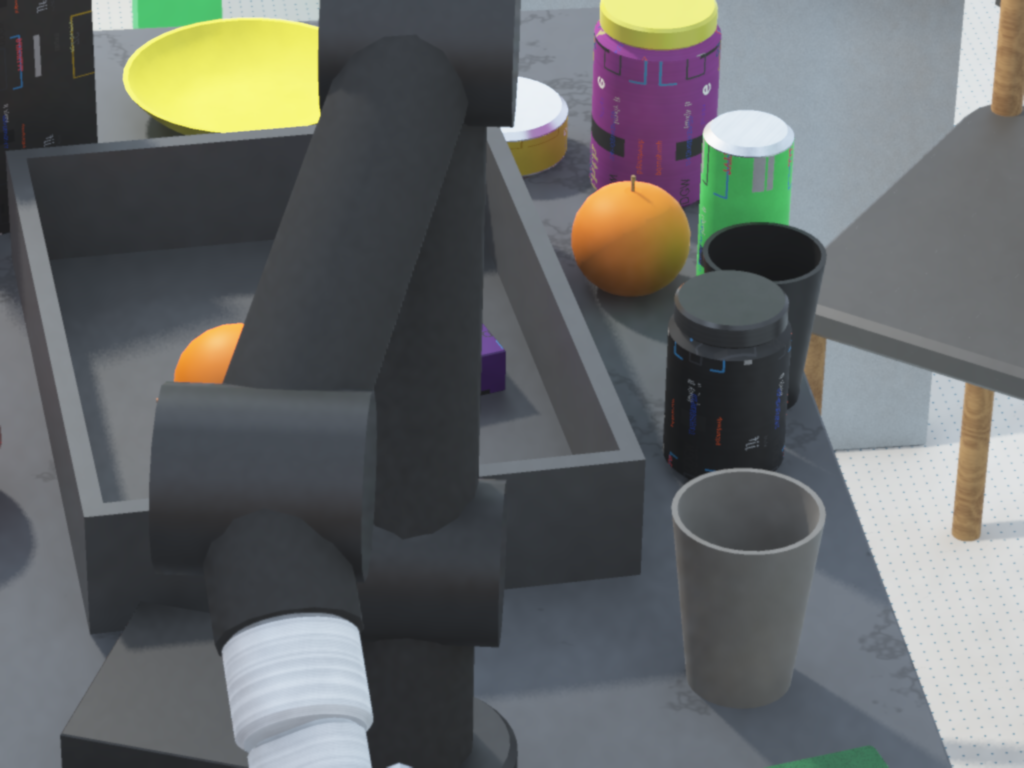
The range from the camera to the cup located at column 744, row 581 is 6.5 ft.
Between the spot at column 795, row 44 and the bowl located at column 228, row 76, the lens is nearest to the bowl located at column 228, row 76.
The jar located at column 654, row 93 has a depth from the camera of 8.0 ft.
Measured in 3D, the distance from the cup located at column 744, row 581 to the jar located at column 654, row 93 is 1.7 ft.
